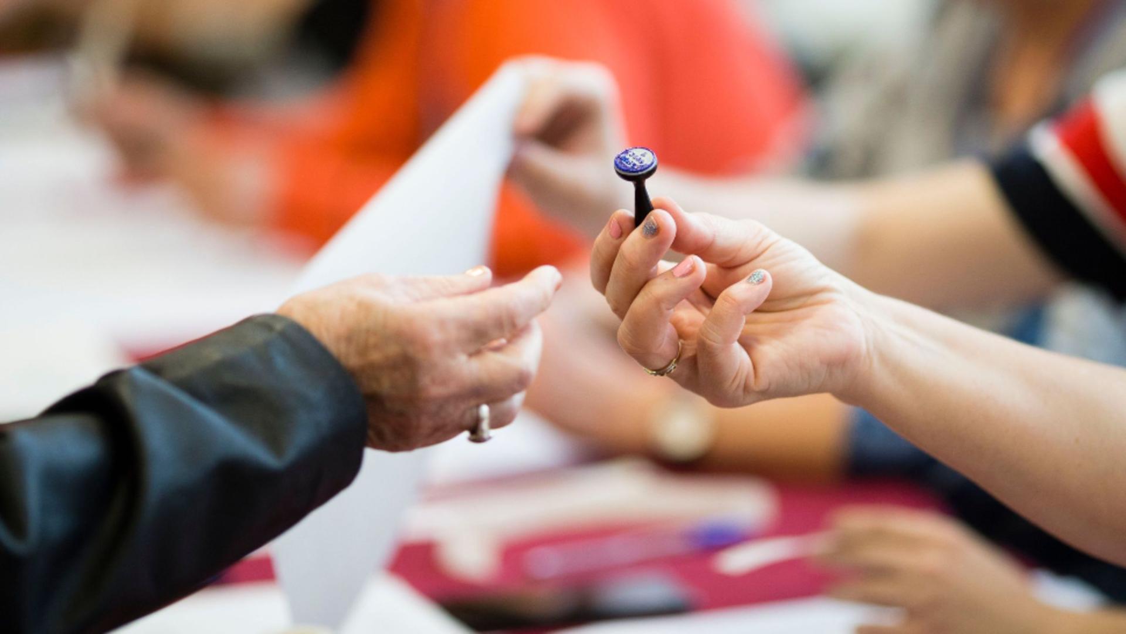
Question: Determine the length of the blue pen at pixel [632, 547].
Answer: about 5.2 inches

Question: The blue pen at pixel [632, 547] — depth?
Answer: about 35.2 inches

